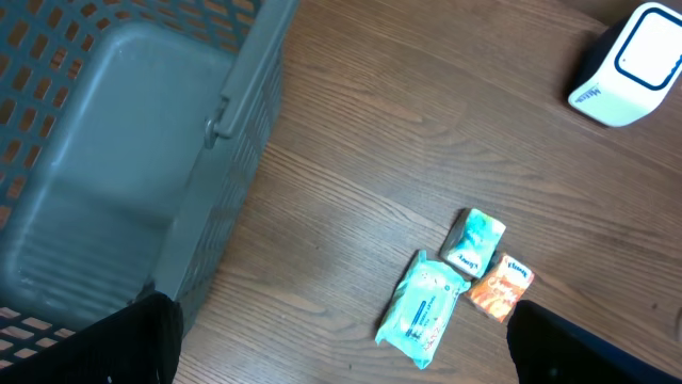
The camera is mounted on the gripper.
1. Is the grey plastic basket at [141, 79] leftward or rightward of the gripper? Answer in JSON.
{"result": "left"}
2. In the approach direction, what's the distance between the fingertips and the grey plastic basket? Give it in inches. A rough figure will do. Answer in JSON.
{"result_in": 15}
